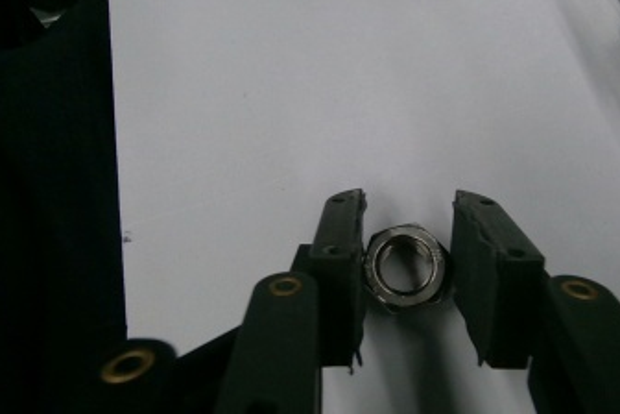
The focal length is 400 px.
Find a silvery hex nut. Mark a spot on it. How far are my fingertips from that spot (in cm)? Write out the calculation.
Where the fingertips would meet: at (400, 215), depth ≈ 11.2 cm
Silvery hex nut: at (408, 235), depth ≈ 9.1 cm
Ahead = object depth - fingertip depth = 9.1 - 11.2 = -2.1 cm
Right of the fingertips ≈ 0.0 cm
Down from the fingertips ≈ 0.3 cm
Distance = √(ahead² + right² + down²) = √((-2.1)² + 0.0² + 0.3²) = 2.1 cm
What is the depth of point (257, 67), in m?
0.14
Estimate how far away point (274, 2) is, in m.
0.15
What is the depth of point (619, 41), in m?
0.13
